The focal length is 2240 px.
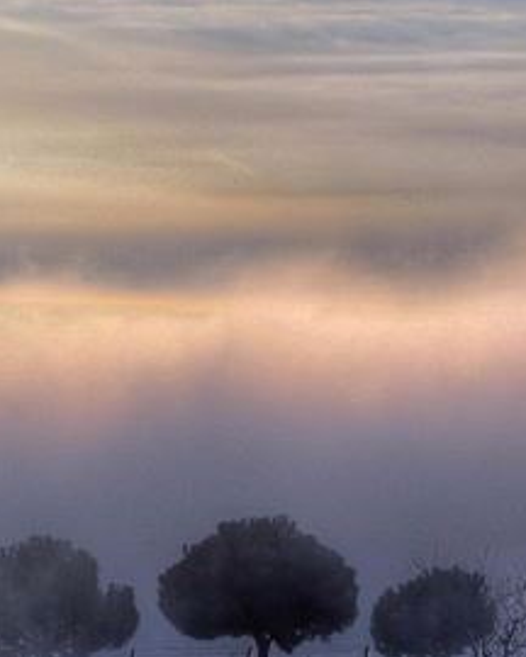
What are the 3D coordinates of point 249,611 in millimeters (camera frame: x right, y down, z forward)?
(-374, 7931, 62179)

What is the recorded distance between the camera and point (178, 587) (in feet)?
207

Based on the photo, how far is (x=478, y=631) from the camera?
211 ft

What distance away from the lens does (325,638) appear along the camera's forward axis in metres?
63.3

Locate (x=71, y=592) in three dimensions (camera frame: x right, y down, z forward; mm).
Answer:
(-5340, 7379, 62123)

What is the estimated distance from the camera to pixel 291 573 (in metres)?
62.6

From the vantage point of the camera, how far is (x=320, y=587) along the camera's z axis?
62751mm

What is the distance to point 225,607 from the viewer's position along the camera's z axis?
6225 centimetres

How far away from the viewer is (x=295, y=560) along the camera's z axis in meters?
62.8

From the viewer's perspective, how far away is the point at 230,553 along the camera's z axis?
207ft

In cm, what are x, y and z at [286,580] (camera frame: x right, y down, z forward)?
(65, 708, 6251)

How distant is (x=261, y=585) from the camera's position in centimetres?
6234
